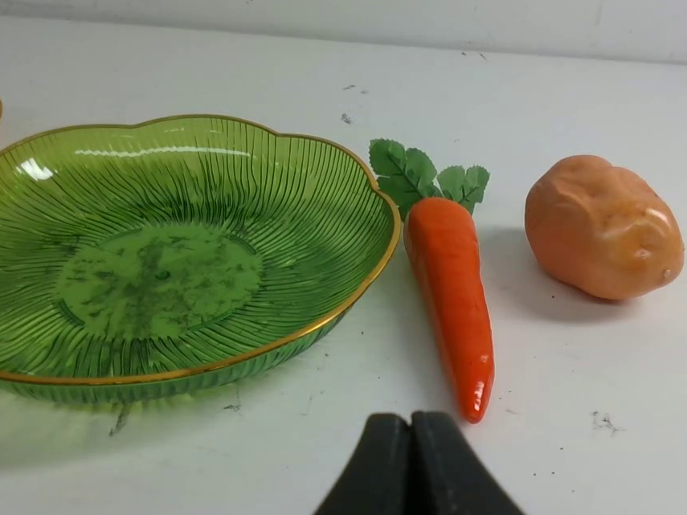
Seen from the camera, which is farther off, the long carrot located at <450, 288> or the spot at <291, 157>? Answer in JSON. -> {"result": "spot at <291, 157>"}
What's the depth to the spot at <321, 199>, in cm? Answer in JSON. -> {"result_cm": 43.7}
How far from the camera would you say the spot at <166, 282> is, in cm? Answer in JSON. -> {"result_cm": 39.6}
